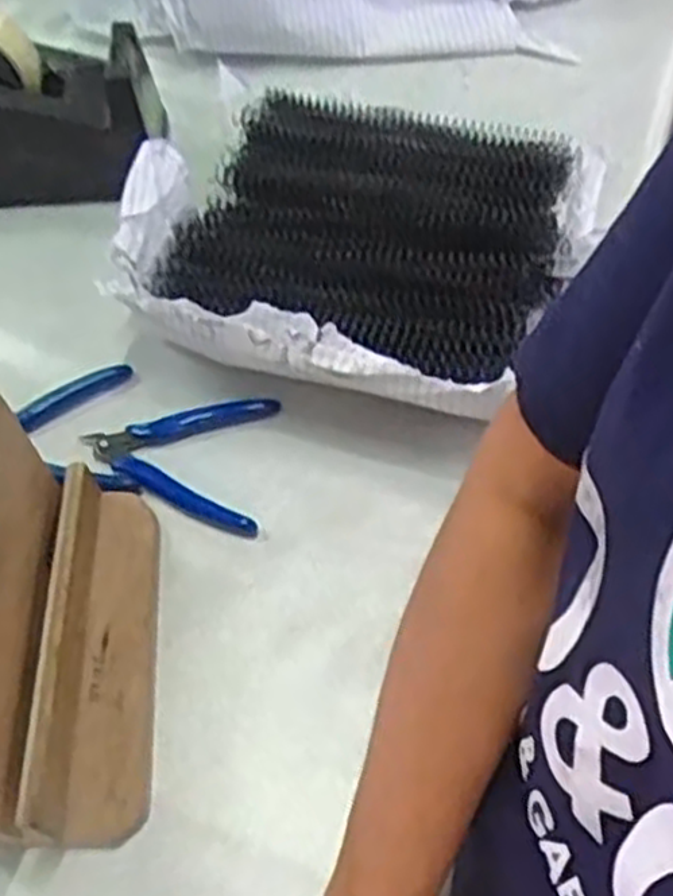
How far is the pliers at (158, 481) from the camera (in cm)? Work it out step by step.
Opposite edges: (83, 442), (279, 404)
Physical size parallel to the image plane ≈ 12.2 cm
Size in the image = √((279 - 83)² + (442 - 404)²) = 200 px
Focal length ≈ 950 px
Depth = focal length × physical size / size in the image = 950 × 12.2 / 200 = 58.0 cm
